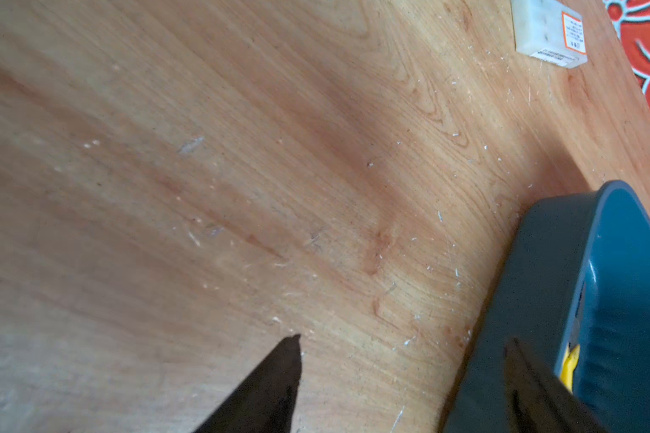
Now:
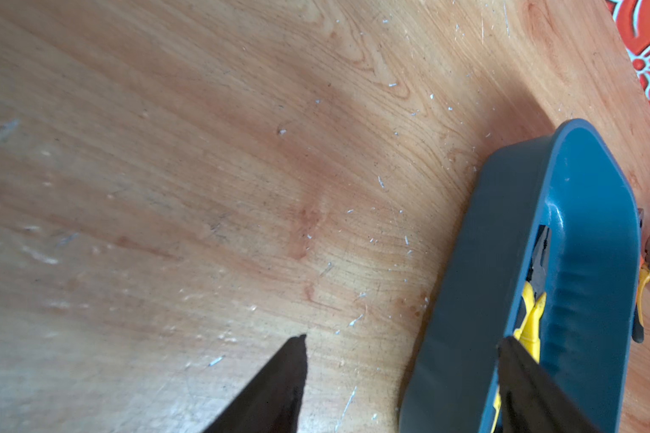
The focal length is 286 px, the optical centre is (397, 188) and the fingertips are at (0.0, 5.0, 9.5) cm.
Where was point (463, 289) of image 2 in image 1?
[508, 325]
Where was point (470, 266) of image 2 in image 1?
[515, 304]
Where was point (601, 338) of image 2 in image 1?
[636, 400]
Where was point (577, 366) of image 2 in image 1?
[611, 427]
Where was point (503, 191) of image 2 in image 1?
[548, 238]
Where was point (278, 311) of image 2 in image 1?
[350, 319]
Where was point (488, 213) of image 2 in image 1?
[532, 257]
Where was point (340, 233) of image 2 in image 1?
[404, 257]
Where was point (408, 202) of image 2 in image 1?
[460, 238]
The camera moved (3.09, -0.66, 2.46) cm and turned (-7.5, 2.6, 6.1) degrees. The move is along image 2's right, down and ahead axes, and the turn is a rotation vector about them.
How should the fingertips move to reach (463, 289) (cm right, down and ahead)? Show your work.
In image 1: (508, 325)
Lens distortion: small
With the camera's turn undone = (508, 325) rotated by (7.5, -2.6, -6.1) degrees = (499, 269)
Shift in x = 499 - 463 = 36 px
Pixels from centre = 499 - 397 = 102 px
Depth = (focal length × move right - pixels from centre × move ahead) / shift = (286 × 3.09 - 102 × 2.46) / 36 = (883.74 - 250.92) / 36 = 632.82 / 36 = 17.6 cm
Right of the camera ≈ 4.0 cm
Down from the camera ≈ 5.8 cm
From the fingertips = (right, down, depth) - fingertips = (4.0, 5.8, 17.6) - (0.0, 5.0, 9.5) = (4.0, 0.8, 8.1) cm
Between the fingers? no
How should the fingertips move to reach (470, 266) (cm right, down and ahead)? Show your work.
In image 1: (515, 304)
Lens distortion: small
With the camera's turn undone = (515, 304) rotated by (7.5, -2.6, -6.1) degrees = (505, 249)
Shift in x = 505 - 470 = 35 px
Pixels from centre = 505 - 397 = 108 px
Depth = (focal length × move right - pixels from centre × move ahead) / shift = (286 × 3.09 - 108 × 2.46) / 35 = (883.74 - 265.68) / 35 = 618.06 / 35 = 17.7 cm
Right of the camera ≈ 4.5 cm
Down from the camera ≈ 4.5 cm
From the fingertips = (right, down, depth) - fingertips = (4.5, 4.5, 17.7) - (0.0, 5.0, 9.5) = (4.5, -0.5, 8.2) cm
Between the fingers? no
